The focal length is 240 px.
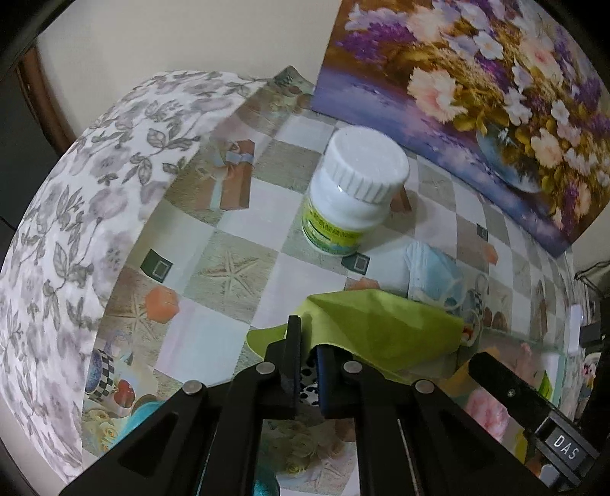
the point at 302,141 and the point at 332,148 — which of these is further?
the point at 302,141

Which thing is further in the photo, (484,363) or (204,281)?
(204,281)

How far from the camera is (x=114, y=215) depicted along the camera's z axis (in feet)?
0.61

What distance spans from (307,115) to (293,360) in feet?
1.00

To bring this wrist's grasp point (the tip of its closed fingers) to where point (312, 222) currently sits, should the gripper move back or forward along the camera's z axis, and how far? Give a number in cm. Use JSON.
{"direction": "forward", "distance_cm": 3.9}

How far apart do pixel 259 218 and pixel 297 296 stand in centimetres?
7.8

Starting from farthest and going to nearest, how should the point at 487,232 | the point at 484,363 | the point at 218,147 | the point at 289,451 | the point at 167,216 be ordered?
the point at 487,232 > the point at 218,147 > the point at 167,216 > the point at 289,451 > the point at 484,363

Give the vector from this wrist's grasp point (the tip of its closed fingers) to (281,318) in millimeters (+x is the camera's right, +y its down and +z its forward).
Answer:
(-17, 10, 49)

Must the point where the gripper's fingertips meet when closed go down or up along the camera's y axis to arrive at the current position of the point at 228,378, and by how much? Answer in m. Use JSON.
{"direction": "down", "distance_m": 0.054}

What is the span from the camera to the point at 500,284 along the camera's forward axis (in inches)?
8.79

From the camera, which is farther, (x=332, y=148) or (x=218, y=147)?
(x=218, y=147)

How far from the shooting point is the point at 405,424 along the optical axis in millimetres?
61

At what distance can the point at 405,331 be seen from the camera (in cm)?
15.0

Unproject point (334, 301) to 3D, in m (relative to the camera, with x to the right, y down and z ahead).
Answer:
(0.019, 0.026, 0.148)

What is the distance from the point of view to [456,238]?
9.26 inches

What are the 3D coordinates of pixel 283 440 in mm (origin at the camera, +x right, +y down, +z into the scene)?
(-16, 139, 143)

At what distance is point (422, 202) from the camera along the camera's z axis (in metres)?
0.24

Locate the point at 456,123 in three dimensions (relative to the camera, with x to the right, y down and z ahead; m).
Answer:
(0.204, -0.185, 0.221)

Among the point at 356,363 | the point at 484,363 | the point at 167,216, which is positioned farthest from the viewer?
the point at 167,216

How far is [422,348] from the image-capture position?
157 millimetres

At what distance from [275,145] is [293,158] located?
1.16 inches

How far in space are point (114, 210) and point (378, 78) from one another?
34.7 centimetres

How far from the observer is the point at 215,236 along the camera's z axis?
0.19 meters

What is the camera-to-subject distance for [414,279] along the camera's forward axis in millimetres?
186

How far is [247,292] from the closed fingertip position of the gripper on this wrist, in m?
0.07

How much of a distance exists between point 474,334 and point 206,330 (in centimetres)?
23.4

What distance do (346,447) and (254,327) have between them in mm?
129
